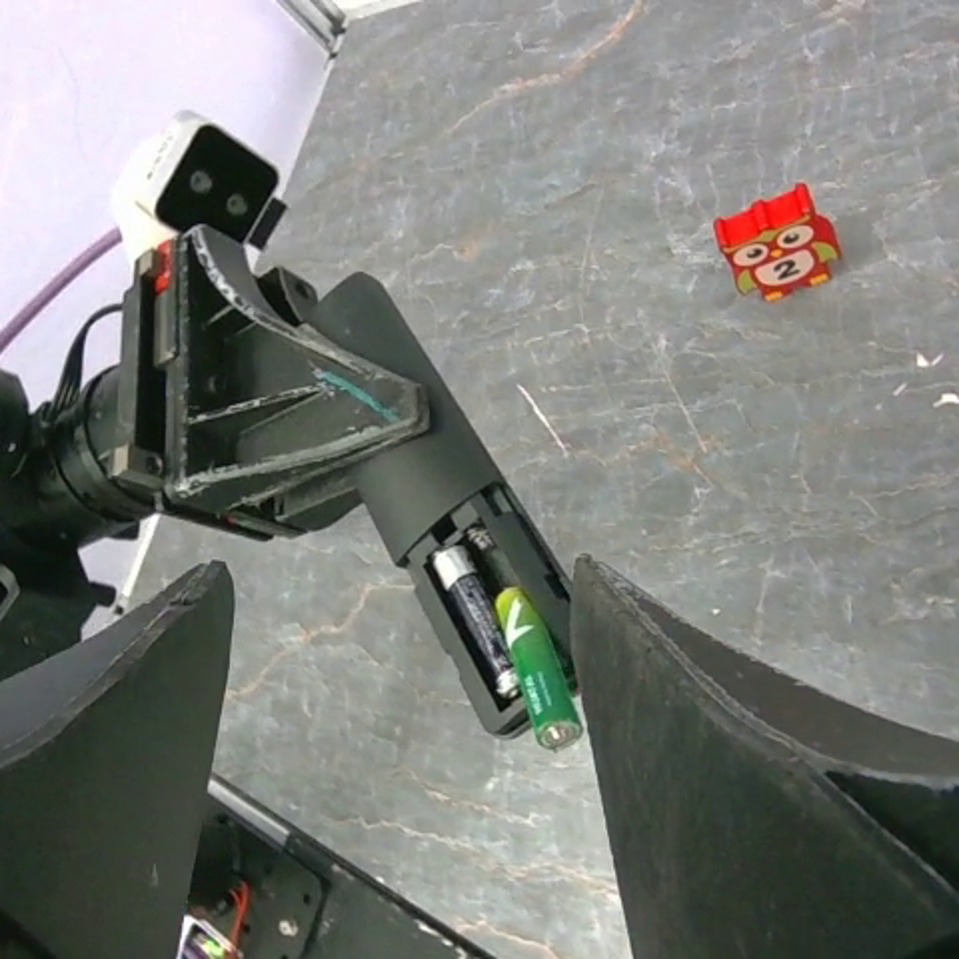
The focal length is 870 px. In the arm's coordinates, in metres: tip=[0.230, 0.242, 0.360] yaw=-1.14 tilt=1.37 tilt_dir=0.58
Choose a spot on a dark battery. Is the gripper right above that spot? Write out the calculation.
Dark battery: pixel (456, 570)
Spot straight below the gripper: (856, 767)
Gap right in the image: about -0.033 m
Gap up in the image: about 0.027 m
Image right, in the arm's axes = (cos(yaw), sin(yaw)) = (cos(-1.14), sin(-1.14)) = (0.418, -0.909)
Image up, in the arm's axes = (-sin(yaw), cos(yaw)) = (0.909, 0.418)
Move = gap right * image right + gap up * image up = -0.033 * (0.418, -0.909) + 0.027 * (0.909, 0.418) = (0.011, 0.041) m
New position = tip + move = (0.230, 0.242) + (0.011, 0.041) = (0.241, 0.283) m
Distance to move = sqrt(0.011^2 + 0.041^2) = 0.042 m
Lined up (within 0.02 m)? 0.042 >= 0.02, so no
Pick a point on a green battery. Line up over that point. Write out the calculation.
Green battery: pixel (556, 720)
Spot straight below the gripper: (856, 767)
Gap right in the image: about -0.003 m
Gap up in the image: about -0.015 m (measured in the arm's xy plane; from this camera angle, the point appears above the landing spot)
Image right, in the arm's axes = (cos(yaw), sin(yaw)) = (cos(-1.14), sin(-1.14)) = (0.418, -0.909)
Image up, in the arm's axes = (-sin(yaw), cos(yaw)) = (0.909, 0.418)
Move = gap right * image right + gap up * image up = -0.003 * (0.418, -0.909) + (-0.015) * (0.909, 0.418) = (-0.015, -0.004) m
New position = tip + move = (0.230, 0.242) + (-0.015, -0.004) = (0.215, 0.238) m
Distance to move = sqrt((-0.015)^2 + (-0.004)^2) = 0.016 m
Lined up before moving (within 0.02 m)? 0.016 < 0.02, so yes
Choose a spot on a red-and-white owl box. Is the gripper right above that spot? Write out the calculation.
Red-and-white owl box: pixel (780, 244)
Spot straight below the gripper: (856, 767)
Gap right in the image: about 0.028 m (measured in the arm's xy plane; from this camera angle, the point appears left of the landing spot)
Gap up in the image: about 0.256 m
Image right, in the arm's axes = (cos(yaw), sin(yaw)) = (cos(-1.14), sin(-1.14)) = (0.418, -0.909)
Image up, in the arm's axes = (-sin(yaw), cos(yaw)) = (0.909, 0.418)
Move = gap right * image right + gap up * image up = 0.028 * (0.418, -0.909) + 0.256 * (0.909, 0.418) = (0.244, 0.082) m
New position = tip + move = (0.230, 0.242) + (0.244, 0.082) = (0.474, 0.324) m
Distance to move = sqrt(0.244^2 + 0.082^2) = 0.257 m
Lined up (within 0.02 m)? 0.257 >= 0.02, so no
